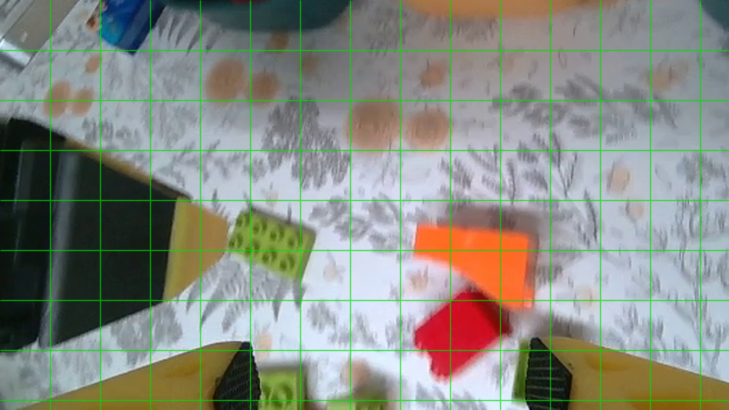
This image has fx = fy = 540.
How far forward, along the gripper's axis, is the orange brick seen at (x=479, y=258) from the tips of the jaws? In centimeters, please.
That'd be 16.9 cm.
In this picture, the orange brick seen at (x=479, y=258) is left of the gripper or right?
It's right for the orange brick seen at (x=479, y=258).
